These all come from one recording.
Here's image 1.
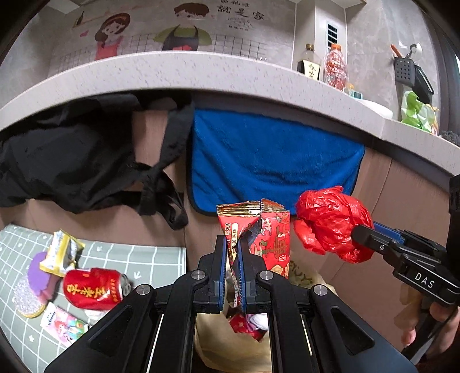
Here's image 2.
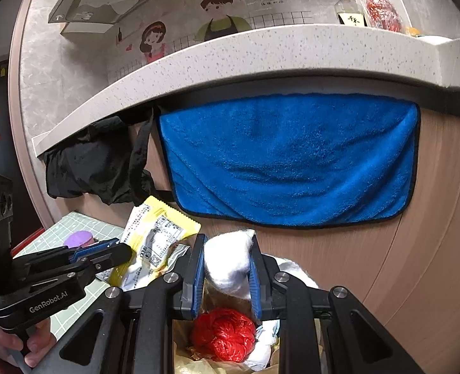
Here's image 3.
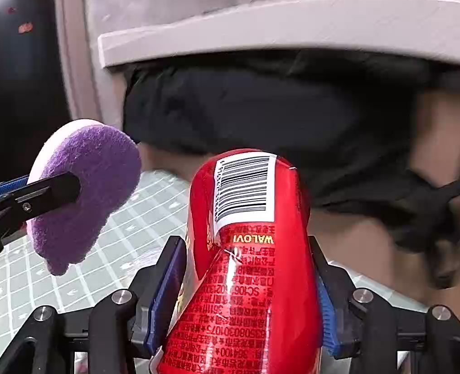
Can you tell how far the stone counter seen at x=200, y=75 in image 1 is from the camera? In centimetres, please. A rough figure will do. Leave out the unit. 18
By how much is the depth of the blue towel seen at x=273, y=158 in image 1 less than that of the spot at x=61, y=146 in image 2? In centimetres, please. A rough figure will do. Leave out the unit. 19
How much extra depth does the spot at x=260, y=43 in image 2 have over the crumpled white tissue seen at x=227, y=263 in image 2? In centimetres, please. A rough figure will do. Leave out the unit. 7
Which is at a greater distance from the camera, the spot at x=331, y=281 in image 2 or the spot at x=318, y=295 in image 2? spot at x=331, y=281 in image 2
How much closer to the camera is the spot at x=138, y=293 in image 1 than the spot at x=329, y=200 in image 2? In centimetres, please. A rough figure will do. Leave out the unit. 16
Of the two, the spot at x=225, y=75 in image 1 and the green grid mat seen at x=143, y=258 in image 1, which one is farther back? green grid mat seen at x=143, y=258 in image 1
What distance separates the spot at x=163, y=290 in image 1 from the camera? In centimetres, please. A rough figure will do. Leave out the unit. 7
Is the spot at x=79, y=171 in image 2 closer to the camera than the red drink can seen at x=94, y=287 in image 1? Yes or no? no
